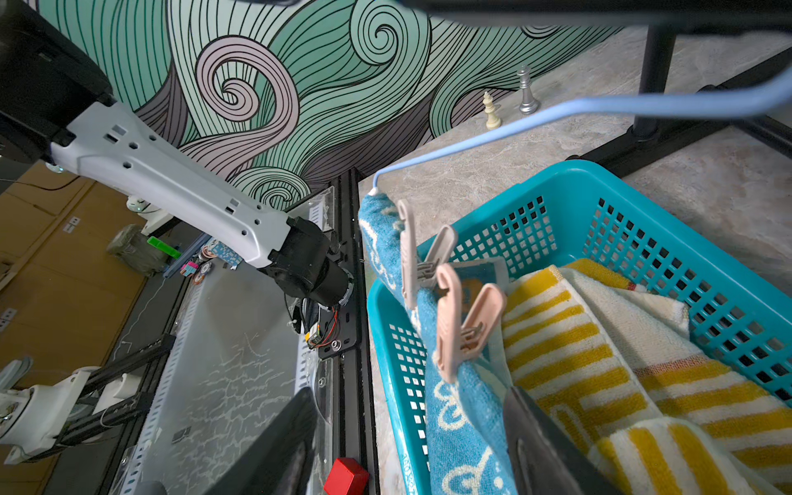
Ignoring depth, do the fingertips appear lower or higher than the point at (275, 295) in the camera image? Lower
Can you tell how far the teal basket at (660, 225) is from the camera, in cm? 21.5 cm
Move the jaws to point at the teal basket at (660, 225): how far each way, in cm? Right: 19.7 cm, up: 0.5 cm
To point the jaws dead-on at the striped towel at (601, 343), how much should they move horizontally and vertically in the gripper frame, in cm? Right: 14.2 cm, down: 6.2 cm
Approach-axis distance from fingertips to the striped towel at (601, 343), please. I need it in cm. 8.9 cm
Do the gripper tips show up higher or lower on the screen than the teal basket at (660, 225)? Lower
